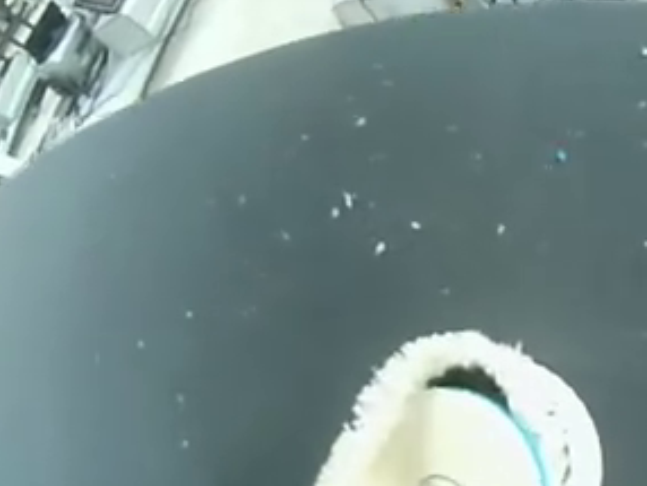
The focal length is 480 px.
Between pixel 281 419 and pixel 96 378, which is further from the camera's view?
pixel 96 378

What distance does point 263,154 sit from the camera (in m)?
0.232

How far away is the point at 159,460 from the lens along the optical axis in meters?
0.219

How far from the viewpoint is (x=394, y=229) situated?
0.602ft

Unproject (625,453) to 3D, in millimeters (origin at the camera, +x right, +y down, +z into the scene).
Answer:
(94, 66, 119)

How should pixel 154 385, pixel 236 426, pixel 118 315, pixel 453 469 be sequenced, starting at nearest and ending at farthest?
pixel 453 469, pixel 236 426, pixel 154 385, pixel 118 315

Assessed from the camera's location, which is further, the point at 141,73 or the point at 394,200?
the point at 141,73

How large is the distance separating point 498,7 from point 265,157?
0.128 metres

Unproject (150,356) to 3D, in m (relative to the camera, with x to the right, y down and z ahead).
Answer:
(-0.094, 0.053, 0.237)

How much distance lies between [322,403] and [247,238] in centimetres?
8.4

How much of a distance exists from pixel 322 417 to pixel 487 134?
0.127 m

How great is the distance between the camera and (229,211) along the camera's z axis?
232 mm

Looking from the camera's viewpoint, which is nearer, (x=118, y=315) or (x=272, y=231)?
(x=272, y=231)

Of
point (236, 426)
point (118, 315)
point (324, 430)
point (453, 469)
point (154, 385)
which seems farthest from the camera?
point (118, 315)

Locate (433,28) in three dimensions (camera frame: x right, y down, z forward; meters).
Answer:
(0.043, -0.103, 0.208)

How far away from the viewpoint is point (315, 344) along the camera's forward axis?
0.187 meters

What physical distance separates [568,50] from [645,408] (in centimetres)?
14.7

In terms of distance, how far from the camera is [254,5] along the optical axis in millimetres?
1562

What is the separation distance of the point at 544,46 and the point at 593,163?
2.44 inches

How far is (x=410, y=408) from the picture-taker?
0.121m

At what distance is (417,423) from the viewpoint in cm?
11.9

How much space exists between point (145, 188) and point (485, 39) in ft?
0.662

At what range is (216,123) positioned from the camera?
261mm
